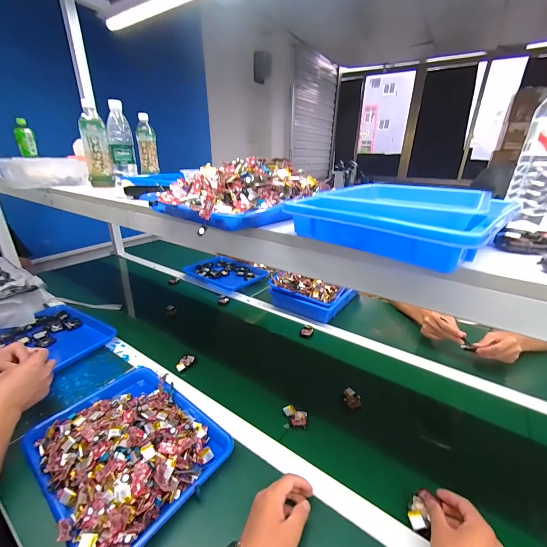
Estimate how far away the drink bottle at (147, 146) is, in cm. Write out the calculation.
Edge pixels: (142, 112), (151, 174)
Actual span ≈ 22.3 cm
Span in the image = sqrt((151 - 142)^2 + (174 - 112)^2) = 63 px
Focal length ≈ 280 px
Distance from the camera = focal length * actual span / span in the image = 280 * 22.3 / 63 = 99.1 cm
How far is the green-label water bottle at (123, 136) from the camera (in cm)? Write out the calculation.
Edge pixels: (112, 98), (126, 174)
Actual span ≈ 22.1 cm
Span in the image = sqrt((126 - 112)^2 + (174 - 98)^2) = 77 px
Distance from the camera = focal length * actual span / span in the image = 280 * 22.1 / 77 = 80.4 cm
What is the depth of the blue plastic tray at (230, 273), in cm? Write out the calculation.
Edge pixels: (183, 270), (268, 275)
Actual span ≈ 38.4 cm
Span in the image = sqrt((268 - 183)^2 + (275 - 270)^2) = 85 px
Distance from the camera = focal length * actual span / span in the image = 280 * 38.4 / 85 = 126.5 cm
